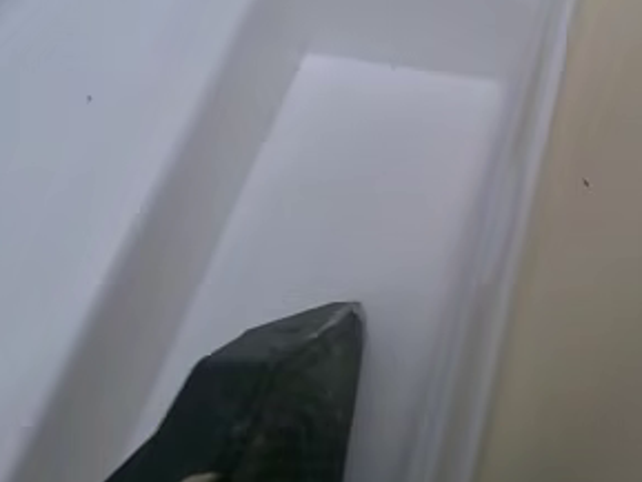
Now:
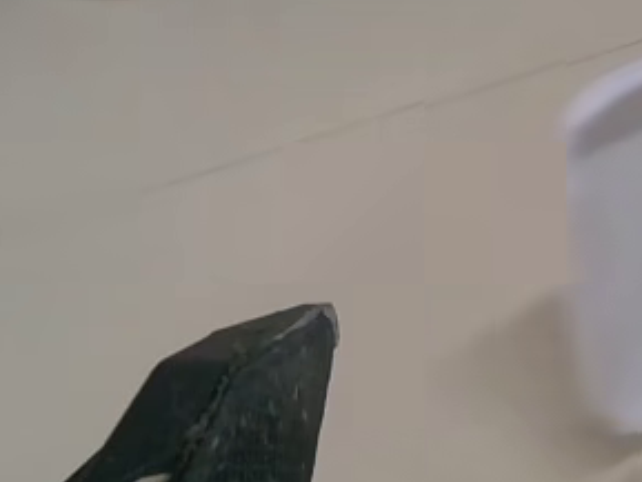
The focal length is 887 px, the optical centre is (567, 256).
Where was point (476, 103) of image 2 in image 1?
out of view
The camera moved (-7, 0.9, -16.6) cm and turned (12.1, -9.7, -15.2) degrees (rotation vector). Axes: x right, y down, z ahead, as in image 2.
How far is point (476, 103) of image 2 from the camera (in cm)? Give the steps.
Match in image 1: out of view, so can't triangulate
Depth ≈ 37.5 cm
